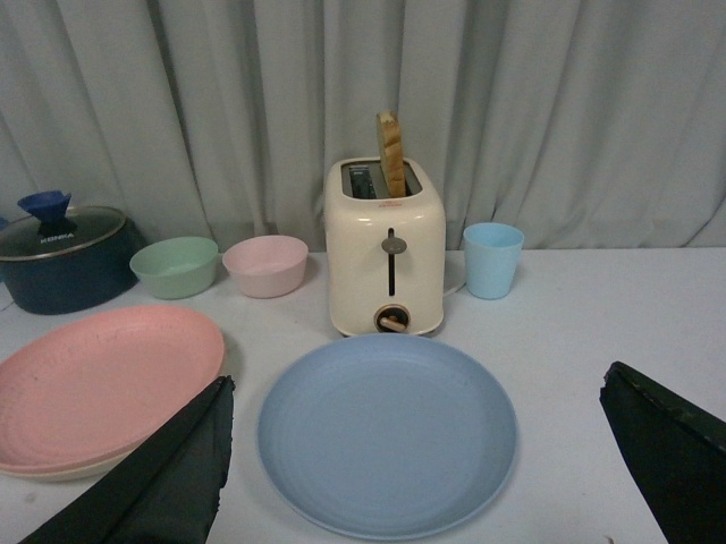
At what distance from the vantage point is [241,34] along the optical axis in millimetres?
548

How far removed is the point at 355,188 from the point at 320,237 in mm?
181

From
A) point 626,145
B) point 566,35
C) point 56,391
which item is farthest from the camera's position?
point 626,145

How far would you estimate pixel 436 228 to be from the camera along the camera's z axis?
0.469m

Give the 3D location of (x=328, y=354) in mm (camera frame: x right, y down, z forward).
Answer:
(-37, 81, 476)

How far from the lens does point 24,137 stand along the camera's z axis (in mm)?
623

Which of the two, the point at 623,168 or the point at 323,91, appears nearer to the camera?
the point at 323,91

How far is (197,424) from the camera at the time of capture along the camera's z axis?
0.278 ft

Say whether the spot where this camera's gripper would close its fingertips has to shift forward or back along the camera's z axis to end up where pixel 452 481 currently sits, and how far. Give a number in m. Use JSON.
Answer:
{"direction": "forward", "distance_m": 0.264}

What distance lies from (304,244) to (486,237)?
0.258m

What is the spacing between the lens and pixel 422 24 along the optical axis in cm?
52.9

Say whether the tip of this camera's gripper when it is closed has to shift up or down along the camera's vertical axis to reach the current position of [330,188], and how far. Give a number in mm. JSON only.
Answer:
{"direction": "up", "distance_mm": 127}

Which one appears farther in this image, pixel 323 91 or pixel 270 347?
pixel 323 91

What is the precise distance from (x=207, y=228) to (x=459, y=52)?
444mm

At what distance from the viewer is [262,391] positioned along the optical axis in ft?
1.543

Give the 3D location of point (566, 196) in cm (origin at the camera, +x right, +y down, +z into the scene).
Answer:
(29.6, -11.8, 65.6)

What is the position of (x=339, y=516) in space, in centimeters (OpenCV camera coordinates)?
(-1.8, 18.0, 33.8)

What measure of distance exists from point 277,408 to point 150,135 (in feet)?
1.400

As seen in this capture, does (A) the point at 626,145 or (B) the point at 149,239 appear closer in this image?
(A) the point at 626,145

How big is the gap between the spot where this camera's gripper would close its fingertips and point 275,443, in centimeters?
32.6

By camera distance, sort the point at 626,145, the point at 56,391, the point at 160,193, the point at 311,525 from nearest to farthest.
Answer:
the point at 311,525, the point at 56,391, the point at 626,145, the point at 160,193

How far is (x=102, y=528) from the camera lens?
0.063m

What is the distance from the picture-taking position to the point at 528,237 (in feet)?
2.307

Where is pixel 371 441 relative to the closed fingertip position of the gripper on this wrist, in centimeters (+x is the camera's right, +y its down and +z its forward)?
(-0.1, 12.3, 30.1)

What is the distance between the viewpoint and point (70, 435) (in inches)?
16.34

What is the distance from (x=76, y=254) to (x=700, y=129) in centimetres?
83.8

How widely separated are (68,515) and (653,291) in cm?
70.0
